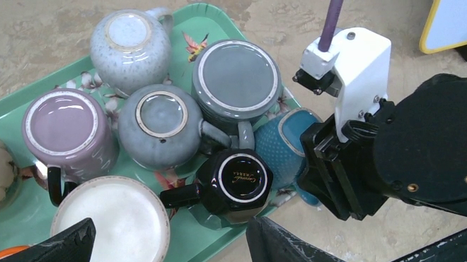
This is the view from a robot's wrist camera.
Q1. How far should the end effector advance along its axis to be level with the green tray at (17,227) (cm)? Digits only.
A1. 11.0

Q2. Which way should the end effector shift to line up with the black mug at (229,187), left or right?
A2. right

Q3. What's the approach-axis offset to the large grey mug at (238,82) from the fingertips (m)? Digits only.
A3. 0.221

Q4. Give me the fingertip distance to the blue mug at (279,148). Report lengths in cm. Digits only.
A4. 19.9

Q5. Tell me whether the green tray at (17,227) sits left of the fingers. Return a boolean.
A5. true

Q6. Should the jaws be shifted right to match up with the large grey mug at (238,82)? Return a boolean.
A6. true

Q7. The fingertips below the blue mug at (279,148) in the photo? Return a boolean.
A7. true

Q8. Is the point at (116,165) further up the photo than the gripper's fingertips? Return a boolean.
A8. true

